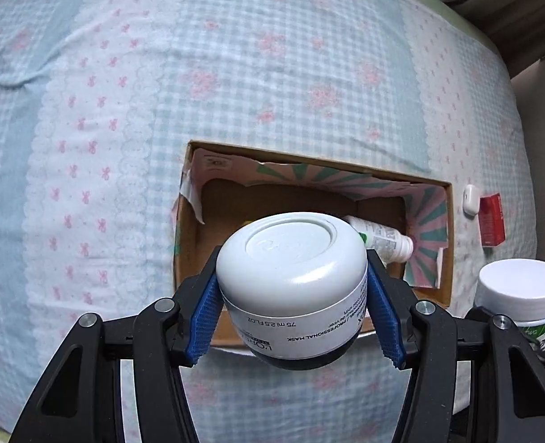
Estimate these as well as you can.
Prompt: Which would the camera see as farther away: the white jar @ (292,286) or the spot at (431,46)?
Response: spot at (431,46)

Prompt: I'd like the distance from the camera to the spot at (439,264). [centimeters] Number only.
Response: 30.5

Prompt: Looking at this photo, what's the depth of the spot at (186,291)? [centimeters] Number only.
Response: 9.3

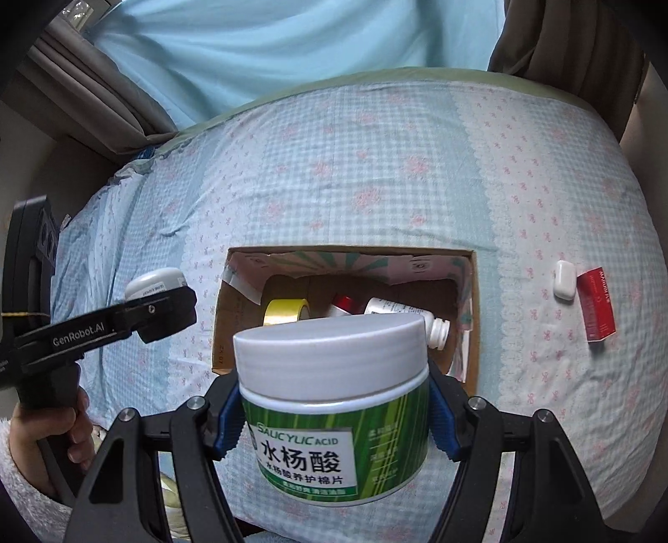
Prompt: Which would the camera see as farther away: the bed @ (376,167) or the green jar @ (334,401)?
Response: bed

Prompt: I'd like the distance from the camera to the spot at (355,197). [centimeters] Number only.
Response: 40.4

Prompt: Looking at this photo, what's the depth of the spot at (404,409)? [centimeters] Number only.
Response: 6.2

